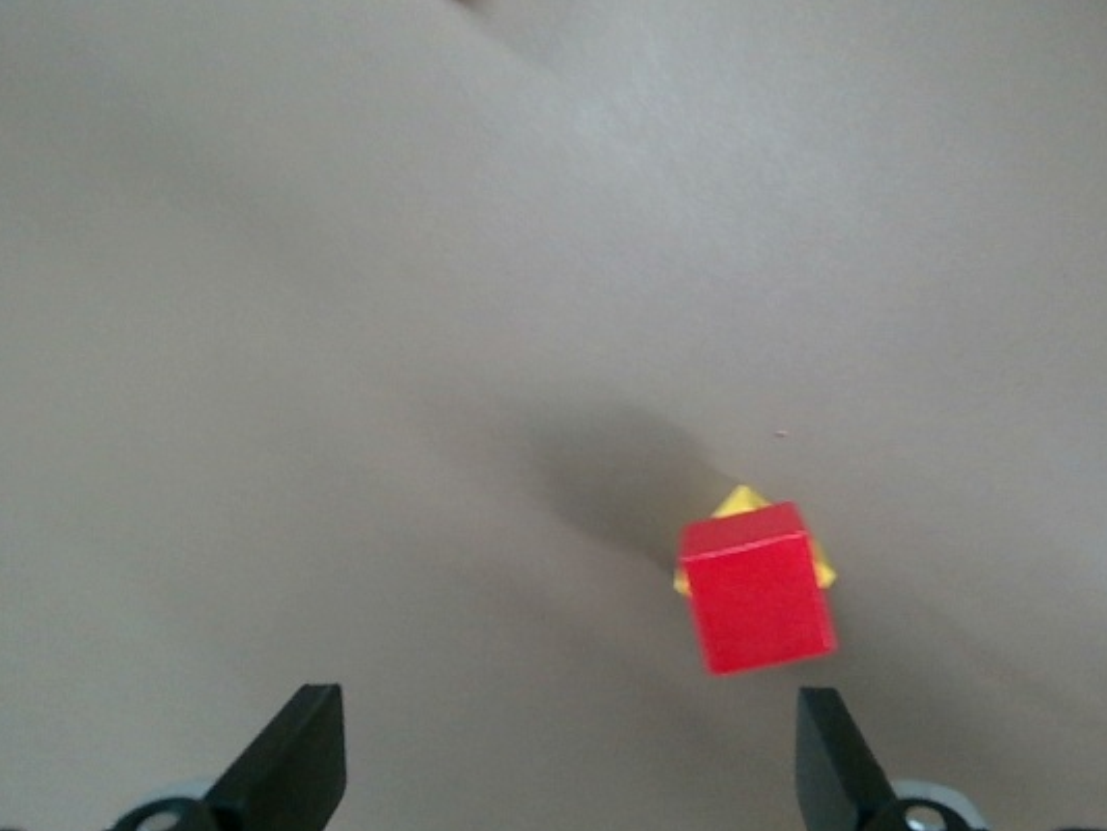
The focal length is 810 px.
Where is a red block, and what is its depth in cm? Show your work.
Position in the image: (757, 589)
Edges: (692, 604), (813, 576)
Size in pixels = sqrt((813 - 692)^2 + (604 - 576)^2) = 124 px
Actual size: about 4.6 cm
Distance from the camera = focal length * actual size / size in pixels = 810 * 4.6 / 124 = 30.0 cm
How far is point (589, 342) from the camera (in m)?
0.394
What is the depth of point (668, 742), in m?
0.416
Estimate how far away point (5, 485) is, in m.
0.433
